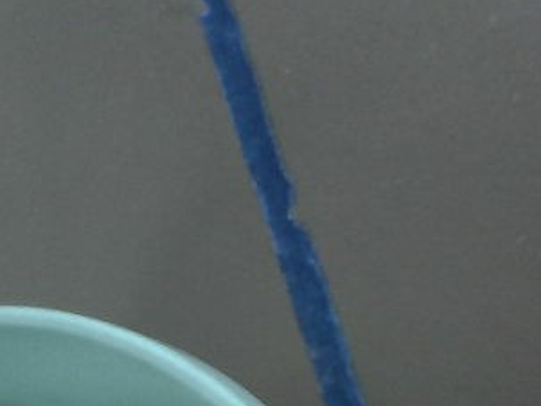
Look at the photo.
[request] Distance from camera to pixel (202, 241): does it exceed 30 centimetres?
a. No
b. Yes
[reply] a.
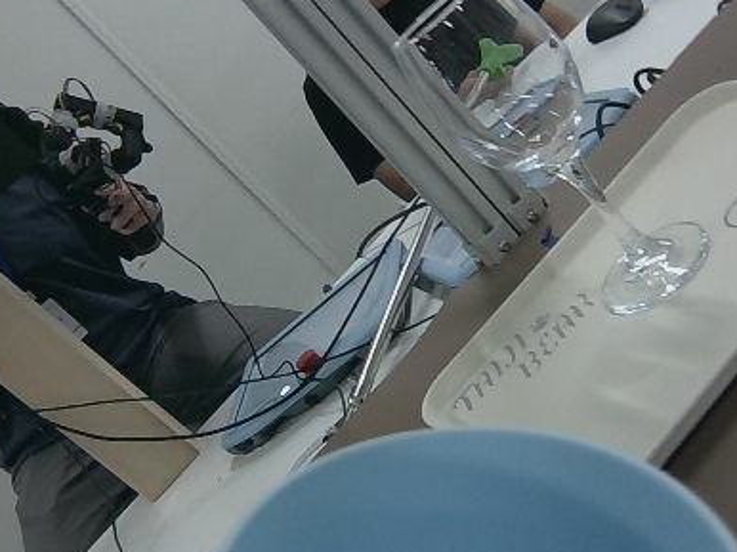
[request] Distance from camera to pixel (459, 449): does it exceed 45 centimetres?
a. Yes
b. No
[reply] b.
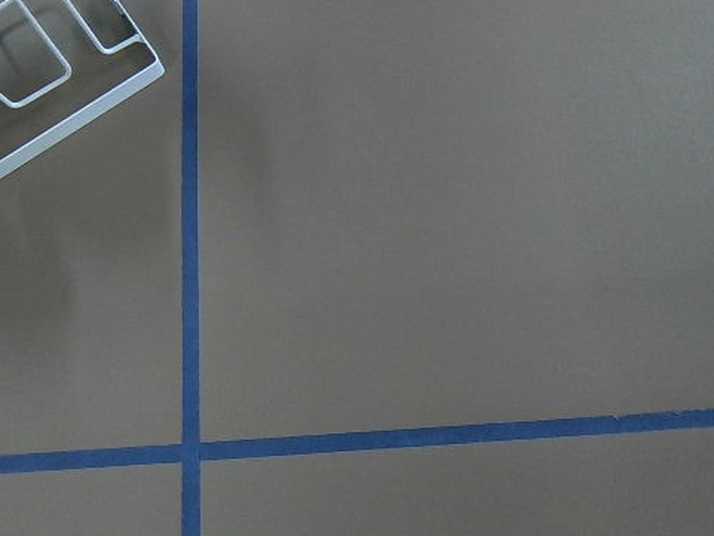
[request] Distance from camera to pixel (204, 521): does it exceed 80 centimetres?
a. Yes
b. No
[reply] b.
